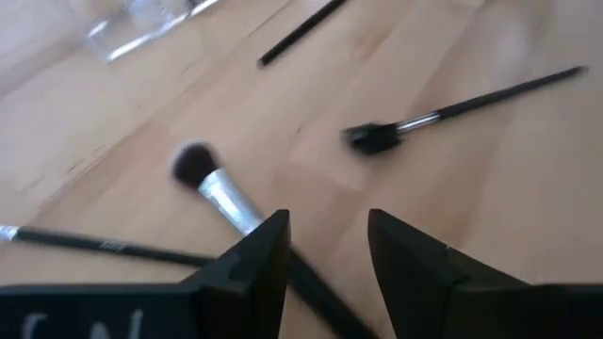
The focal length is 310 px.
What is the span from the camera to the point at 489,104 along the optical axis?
6.76 inches

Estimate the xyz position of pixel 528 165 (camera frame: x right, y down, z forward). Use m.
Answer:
(0.110, -0.003, 0.149)

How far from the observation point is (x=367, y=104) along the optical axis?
179 millimetres

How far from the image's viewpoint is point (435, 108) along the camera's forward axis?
6.83 inches

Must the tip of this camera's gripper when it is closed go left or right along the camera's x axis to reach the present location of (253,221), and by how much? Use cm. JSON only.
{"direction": "left", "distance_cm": 3.3}

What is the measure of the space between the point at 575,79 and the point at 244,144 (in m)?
0.20

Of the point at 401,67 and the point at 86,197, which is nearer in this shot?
the point at 86,197

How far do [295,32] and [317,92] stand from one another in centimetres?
6.3

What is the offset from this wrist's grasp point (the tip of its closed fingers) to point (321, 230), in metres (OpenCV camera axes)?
(-0.002, 0.007, 0.029)

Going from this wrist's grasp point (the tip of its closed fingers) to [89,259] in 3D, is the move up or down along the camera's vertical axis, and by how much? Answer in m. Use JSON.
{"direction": "down", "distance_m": 0.021}

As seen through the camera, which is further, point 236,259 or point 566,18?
point 566,18

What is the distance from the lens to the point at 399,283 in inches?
3.16

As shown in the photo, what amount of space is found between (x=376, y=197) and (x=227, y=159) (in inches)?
3.16

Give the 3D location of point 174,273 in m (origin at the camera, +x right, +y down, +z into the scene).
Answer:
(-0.057, 0.044, 0.133)

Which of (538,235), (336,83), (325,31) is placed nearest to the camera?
(538,235)

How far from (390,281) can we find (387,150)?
86mm

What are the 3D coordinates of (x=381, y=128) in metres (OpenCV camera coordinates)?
(0.040, -0.023, 0.160)

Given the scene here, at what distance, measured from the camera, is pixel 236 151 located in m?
0.17

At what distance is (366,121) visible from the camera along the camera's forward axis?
0.565 feet

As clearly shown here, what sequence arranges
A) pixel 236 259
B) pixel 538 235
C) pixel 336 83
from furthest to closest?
pixel 336 83
pixel 538 235
pixel 236 259

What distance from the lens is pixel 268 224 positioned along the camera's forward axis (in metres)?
0.09

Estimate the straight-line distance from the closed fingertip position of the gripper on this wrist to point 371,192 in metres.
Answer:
0.04

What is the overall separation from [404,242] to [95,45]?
0.27 meters

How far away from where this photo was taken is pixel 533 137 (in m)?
0.16

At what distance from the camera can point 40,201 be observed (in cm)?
15.9

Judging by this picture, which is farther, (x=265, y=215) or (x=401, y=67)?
(x=401, y=67)
